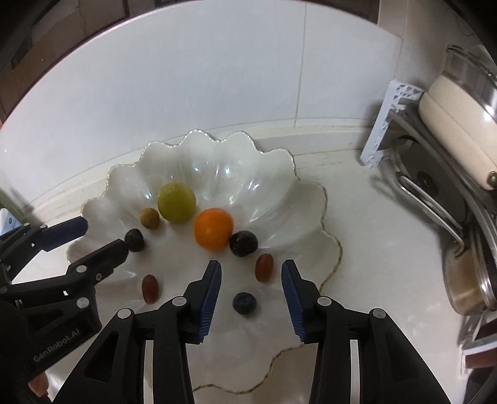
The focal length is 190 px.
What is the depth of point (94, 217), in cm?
18.3
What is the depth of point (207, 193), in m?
0.25
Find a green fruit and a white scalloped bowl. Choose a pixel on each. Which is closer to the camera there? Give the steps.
Green fruit: pixel (176, 201), depth ≈ 20.5 cm
White scalloped bowl: pixel (228, 174), depth ≈ 24.1 cm
Compare the depths: 20.5 < 24.1
Closer to the camera: green fruit
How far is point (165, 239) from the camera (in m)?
0.22
